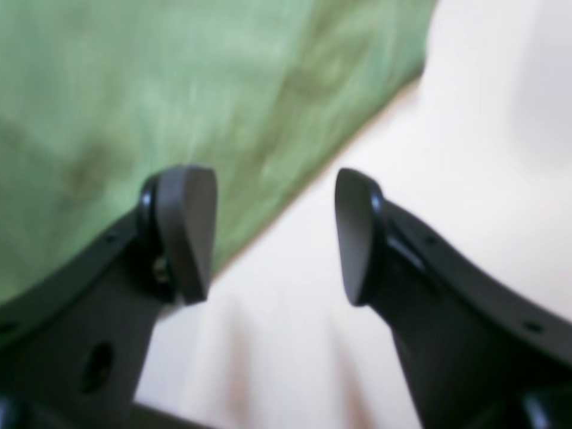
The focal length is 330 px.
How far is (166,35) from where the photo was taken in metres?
0.16

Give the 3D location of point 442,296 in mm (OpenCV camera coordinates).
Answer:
(30, 16, 65)

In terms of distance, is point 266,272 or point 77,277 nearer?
point 77,277

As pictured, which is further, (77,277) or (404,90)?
(404,90)

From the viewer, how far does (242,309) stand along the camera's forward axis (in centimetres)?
17.0

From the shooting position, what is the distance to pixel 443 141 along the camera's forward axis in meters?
0.20

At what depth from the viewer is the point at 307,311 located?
0.589 ft

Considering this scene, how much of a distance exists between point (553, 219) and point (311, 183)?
0.17 metres

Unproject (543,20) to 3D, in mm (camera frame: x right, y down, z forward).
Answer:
(169, -127, 218)

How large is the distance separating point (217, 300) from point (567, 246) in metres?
0.24

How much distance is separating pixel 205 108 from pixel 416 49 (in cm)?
12.8

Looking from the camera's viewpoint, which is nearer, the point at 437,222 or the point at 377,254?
the point at 377,254

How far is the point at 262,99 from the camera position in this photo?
0.17 meters

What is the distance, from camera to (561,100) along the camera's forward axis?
22.5cm

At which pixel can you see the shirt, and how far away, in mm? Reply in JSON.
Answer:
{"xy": [70, 120], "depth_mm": 149}

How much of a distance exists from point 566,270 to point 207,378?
0.813ft

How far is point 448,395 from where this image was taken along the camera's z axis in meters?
0.07

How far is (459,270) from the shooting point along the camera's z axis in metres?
0.07
